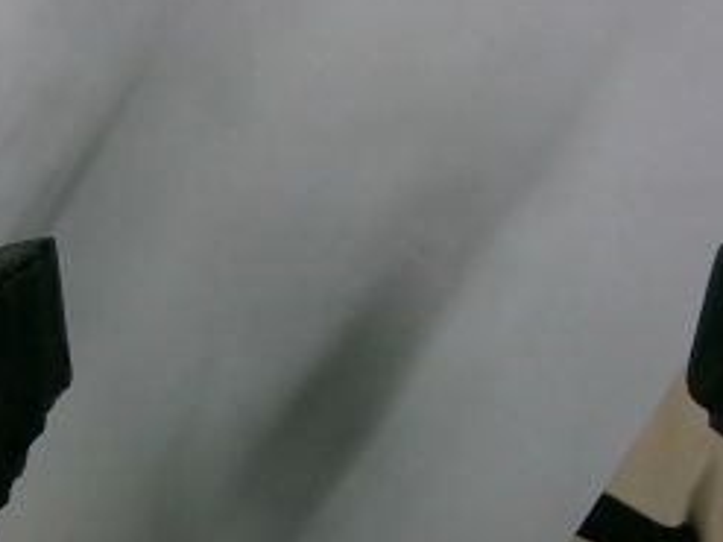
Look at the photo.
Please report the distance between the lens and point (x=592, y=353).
Roughly 170 millimetres from the viewpoint.
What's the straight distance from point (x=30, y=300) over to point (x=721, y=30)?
Estimated: 172 millimetres.
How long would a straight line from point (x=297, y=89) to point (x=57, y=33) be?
Approximately 59 millimetres.
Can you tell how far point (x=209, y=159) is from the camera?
The camera is 153 millimetres from point (x=209, y=159).
